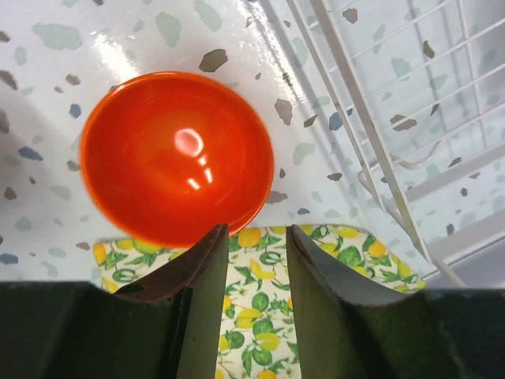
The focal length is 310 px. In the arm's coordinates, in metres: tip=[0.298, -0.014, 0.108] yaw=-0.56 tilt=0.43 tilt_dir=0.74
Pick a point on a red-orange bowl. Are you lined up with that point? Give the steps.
Red-orange bowl: pixel (176, 153)
Where the gripper would land: (243, 170)
Offset right in the image ≈ -0.047 m
Offset up in the image ≈ 0.008 m
Image right, in the arm's axes = (cos(yaw), sin(yaw)) = (cos(-0.56), sin(-0.56)) = (0.847, -0.531)
Image up, in the arm's axes = (-sin(yaw), cos(yaw)) = (0.531, 0.847)
Move = offset right · image right + offset up · image up = -0.047 · (0.847, -0.531) + 0.008 · (0.531, 0.847) = (-0.036, 0.032) m
Goal = tip + move = (0.298, -0.014) + (-0.036, 0.032) = (0.262, 0.018) m
Distance to move = √((-0.036)² + 0.032²) = 0.048 m
Lined up (within 0.02 m)? 0.048 ≥ 0.02, so no
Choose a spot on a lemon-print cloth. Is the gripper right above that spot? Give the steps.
Lemon-print cloth: pixel (256, 347)
Where the gripper would land: (243, 170)
Offset right in the image ≈ 0.010 m
Offset up in the image ≈ -0.208 m
Image right, in the arm's axes = (cos(yaw), sin(yaw)) = (cos(-0.56), sin(-0.56)) = (0.847, -0.531)
Image up, in the arm's axes = (-sin(yaw), cos(yaw)) = (0.531, 0.847)
Move = offset right · image right + offset up · image up = 0.010 · (0.847, -0.531) + (-0.208) · (0.531, 0.847) = (-0.102, -0.181) m
Goal = tip + move = (0.298, -0.014) + (-0.102, -0.181) = (0.196, -0.195) m
Distance to move = √((-0.102)² + (-0.181)²) = 0.208 m
Lined up (within 0.02 m)? 0.208 ≥ 0.02, so no
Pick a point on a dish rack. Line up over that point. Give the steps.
Dish rack: pixel (467, 104)
Where the gripper would land: (243, 170)
Offset right in the image ≈ 0.184 m
Offset up in the image ≈ 0.036 m
Image right, in the arm's axes = (cos(yaw), sin(yaw)) = (cos(-0.56), sin(-0.56)) = (0.847, -0.531)
Image up, in the arm's axes = (-sin(yaw), cos(yaw)) = (0.531, 0.847)
Move = offset right · image right + offset up · image up = 0.184 · (0.847, -0.531) + 0.036 · (0.531, 0.847) = (0.175, -0.067) m
Goal = tip + move = (0.298, -0.014) + (0.175, -0.067) = (0.473, -0.081) m
Distance to move = √(0.175² + (-0.067)²) = 0.187 m
Lined up to begin with (within 0.02 m)? 0.187 ≥ 0.02, so no
